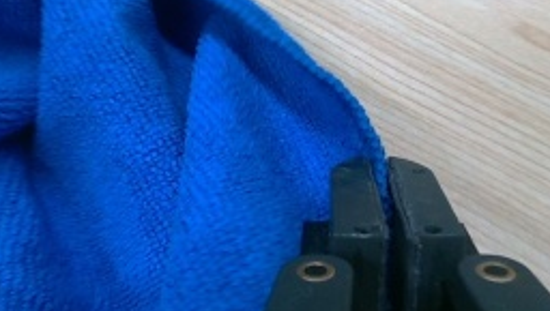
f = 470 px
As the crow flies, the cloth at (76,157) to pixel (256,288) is 5.2 centimetres.
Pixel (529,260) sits 10.5 centimetres from the camera.
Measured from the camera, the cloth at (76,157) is 10.9 centimetres away.
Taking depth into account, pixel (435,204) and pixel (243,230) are 3.7 centimetres apart.
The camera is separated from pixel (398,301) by 8.0 centimetres.
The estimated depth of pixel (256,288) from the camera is 8.6 centimetres.
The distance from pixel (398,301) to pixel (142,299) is 4.9 centimetres.
